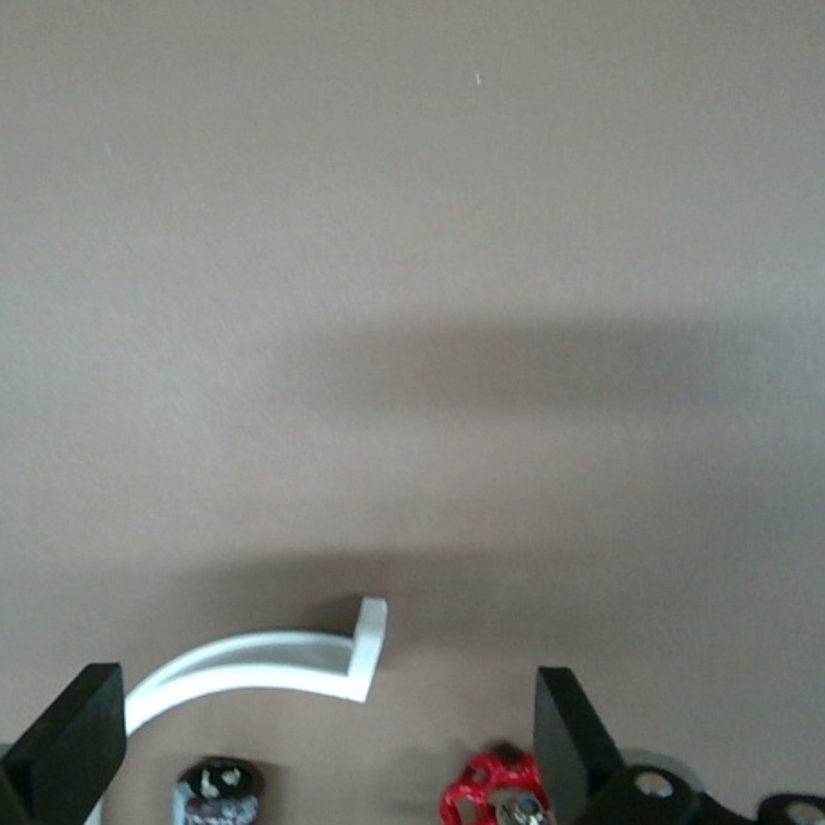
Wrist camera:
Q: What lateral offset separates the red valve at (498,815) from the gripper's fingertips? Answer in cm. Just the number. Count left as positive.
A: -4.9
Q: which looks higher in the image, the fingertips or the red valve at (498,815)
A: the fingertips
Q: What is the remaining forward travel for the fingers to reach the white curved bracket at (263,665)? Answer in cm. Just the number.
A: 5.7
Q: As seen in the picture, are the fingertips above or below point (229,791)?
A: above
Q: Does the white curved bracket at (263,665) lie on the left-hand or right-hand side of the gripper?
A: left
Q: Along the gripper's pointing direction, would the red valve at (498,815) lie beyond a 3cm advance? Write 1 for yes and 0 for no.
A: 1
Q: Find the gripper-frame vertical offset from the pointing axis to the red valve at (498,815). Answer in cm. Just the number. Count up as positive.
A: -6.0
